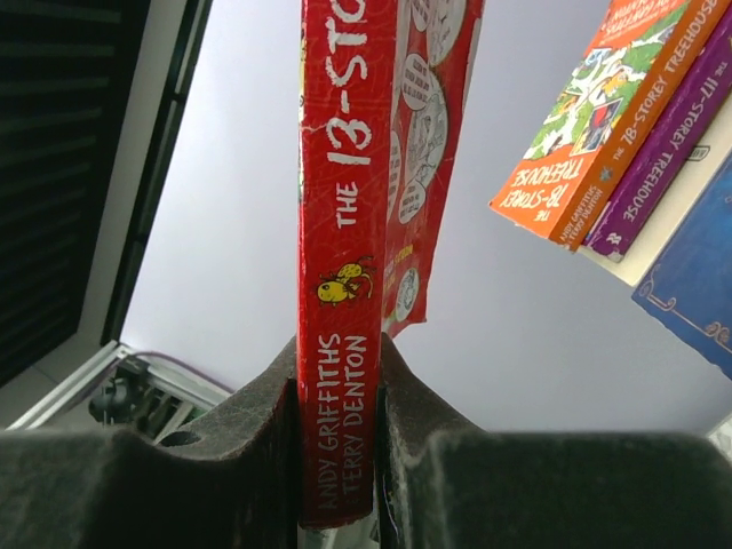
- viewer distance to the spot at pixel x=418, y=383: 10.0 centimeters
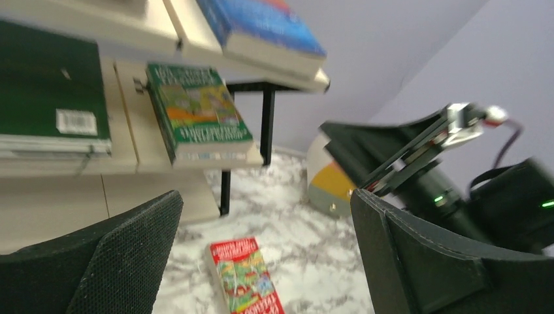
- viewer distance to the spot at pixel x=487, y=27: 77.6 centimeters
